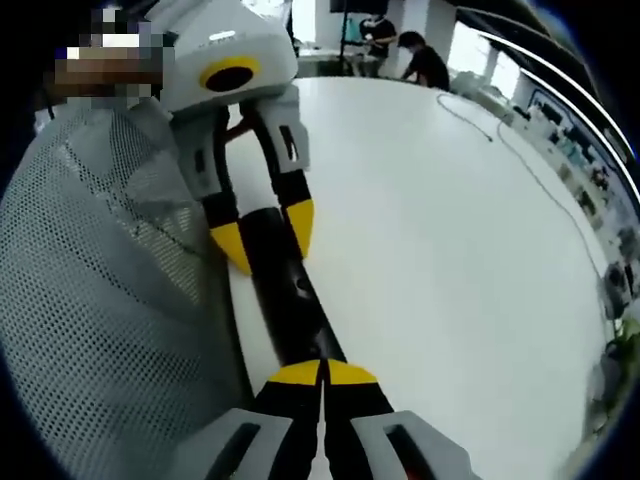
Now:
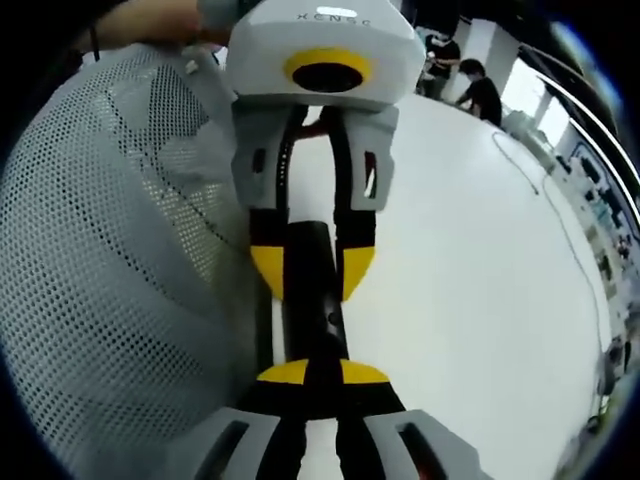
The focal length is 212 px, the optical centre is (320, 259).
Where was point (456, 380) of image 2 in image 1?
[440, 321]
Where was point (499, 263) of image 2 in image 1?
[460, 206]
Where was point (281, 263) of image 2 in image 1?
[239, 237]
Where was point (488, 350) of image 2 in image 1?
[468, 287]
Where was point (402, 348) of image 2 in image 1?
[372, 298]
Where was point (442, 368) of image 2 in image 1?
[421, 311]
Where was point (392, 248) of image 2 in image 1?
[344, 213]
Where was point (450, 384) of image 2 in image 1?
[435, 326]
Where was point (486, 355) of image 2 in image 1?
[467, 292]
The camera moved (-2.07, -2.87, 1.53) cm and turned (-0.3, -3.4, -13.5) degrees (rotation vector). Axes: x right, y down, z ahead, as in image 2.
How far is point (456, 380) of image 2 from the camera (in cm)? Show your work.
In image 1: (440, 321)
Lens distortion: too large to triangulate
Estimated depth ≈ 12.9 cm
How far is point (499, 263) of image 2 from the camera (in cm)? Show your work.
In image 1: (460, 206)
Lens distortion: too large to triangulate
Estimated depth ≈ 19.0 cm
